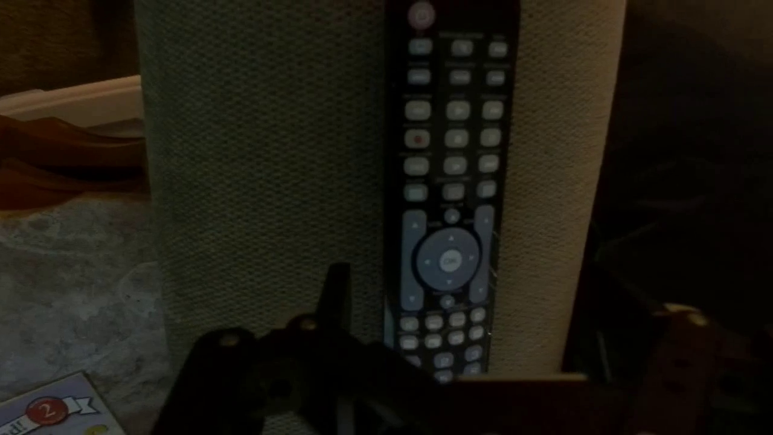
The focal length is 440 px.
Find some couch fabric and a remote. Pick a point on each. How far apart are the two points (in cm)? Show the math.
Couch fabric: at (266, 181), depth ≈ 18.7 cm
Remote: at (447, 181), depth ≈ 16.4 cm
Gap in the image plane ≈ 7.3 cm
Depth gap = 18.7 − 16.4 = 2.3 cm
Straight-line distance = √(gap in the image plane² + depth gap²) = √(7.3² + 2.3²) = 7.7 cm
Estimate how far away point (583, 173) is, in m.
0.22
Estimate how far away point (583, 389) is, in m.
0.09
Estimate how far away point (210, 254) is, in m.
0.20
